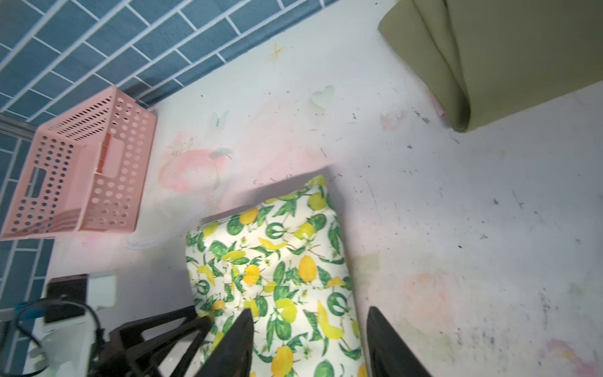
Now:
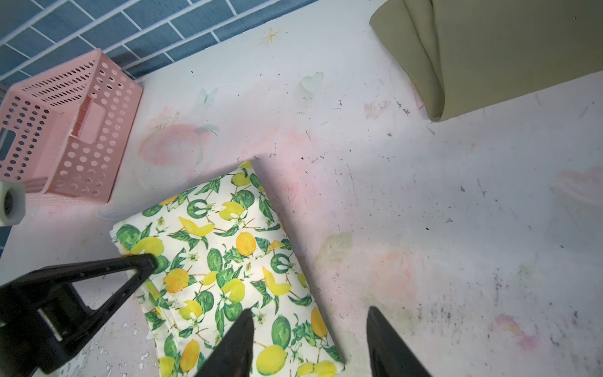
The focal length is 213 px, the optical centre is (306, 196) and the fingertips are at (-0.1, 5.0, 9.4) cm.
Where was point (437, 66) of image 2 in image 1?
[458, 71]
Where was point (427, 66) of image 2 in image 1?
[445, 71]
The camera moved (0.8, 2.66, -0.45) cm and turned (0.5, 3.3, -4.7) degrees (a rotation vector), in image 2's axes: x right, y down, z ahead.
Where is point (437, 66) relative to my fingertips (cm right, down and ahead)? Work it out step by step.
In image 1: (458, 71)
Lens distortion: small
Corrected for the turn = (458, 71) rotated by (-0.5, -3.3, 4.7) degrees = (449, 90)
Shift in y = 90 - 66 = 24 px
Pixels from centre = 90 - 196 = -106 px
Depth = (focal length · move down - pixels from centre · move ahead) / shift = (213 · 2.66 - (-106) · (-0.45)) / 24 = (566.58 - 47.7) / 24 = 518.88 / 24 = 21.6 cm
Right of the camera ≈ 13.3 cm
Down from the camera ≈ -12.4 cm
From the fingertips = (right, down, depth) - fingertips = (13.3, -12.4, 21.6) - (-0.1, 5.0, 9.4) = (13.4, -17.4, 12.2) cm
If I closed now, would that point be between the fingertips? no
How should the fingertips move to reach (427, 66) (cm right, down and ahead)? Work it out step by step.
In image 1: (445, 71)
Lens distortion: small
Corrected for the turn = (445, 71) rotated by (-0.5, -3.3, 4.7) degrees = (437, 89)
Shift in y = 89 - 66 = 23 px
Pixels from centre = 89 - 196 = -107 px
Depth = (focal length · move down - pixels from centre · move ahead) / shift = (213 · 2.66 - (-107) · (-0.45)) / 23 = (566.58 - 48.15) / 23 = 518.43 / 23 = 22.5 cm
Right of the camera ≈ 12.7 cm
Down from the camera ≈ -12.9 cm
From the fingertips = (right, down, depth) - fingertips = (12.7, -12.9, 22.5) - (-0.1, 5.0, 9.4) = (12.8, -17.9, 13.1) cm
If I closed now, would that point be between the fingertips? no
